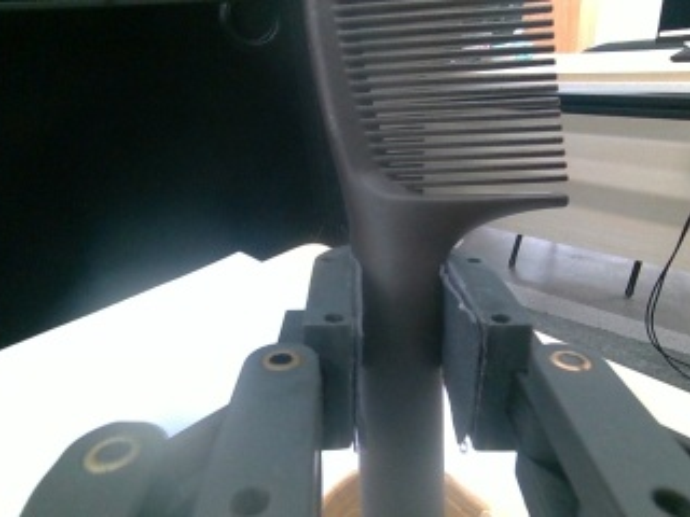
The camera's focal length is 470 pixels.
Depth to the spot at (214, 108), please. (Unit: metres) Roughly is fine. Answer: roughly 1.34 m
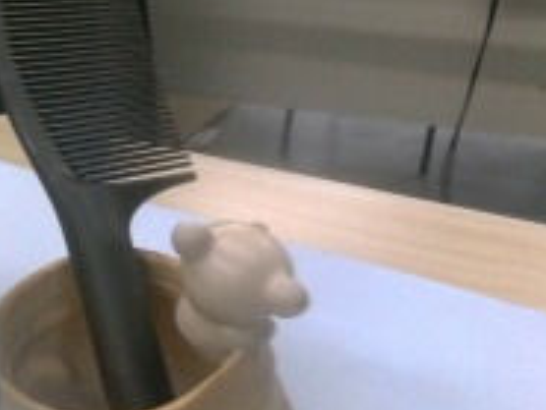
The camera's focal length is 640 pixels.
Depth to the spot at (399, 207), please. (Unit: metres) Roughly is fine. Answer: roughly 0.39 m
